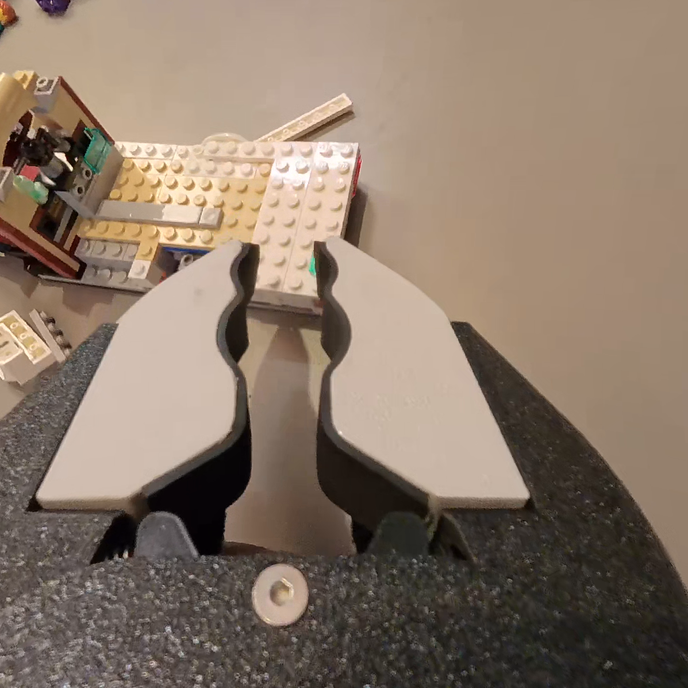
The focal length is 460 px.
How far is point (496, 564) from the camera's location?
6.3cm

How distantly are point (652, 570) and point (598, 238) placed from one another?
13.6 centimetres

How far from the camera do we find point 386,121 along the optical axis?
0.198m

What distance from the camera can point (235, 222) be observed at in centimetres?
16.8

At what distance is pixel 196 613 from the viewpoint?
0.051 meters

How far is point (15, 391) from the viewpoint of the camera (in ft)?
0.593

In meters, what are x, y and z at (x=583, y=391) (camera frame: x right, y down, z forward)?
(0.072, 0.012, 0.160)

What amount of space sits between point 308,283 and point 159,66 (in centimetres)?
17.6

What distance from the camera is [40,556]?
56 mm

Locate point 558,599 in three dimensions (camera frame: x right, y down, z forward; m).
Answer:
(0.023, 0.028, 0.061)

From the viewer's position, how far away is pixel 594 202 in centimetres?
17.7

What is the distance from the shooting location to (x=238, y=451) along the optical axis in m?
0.074
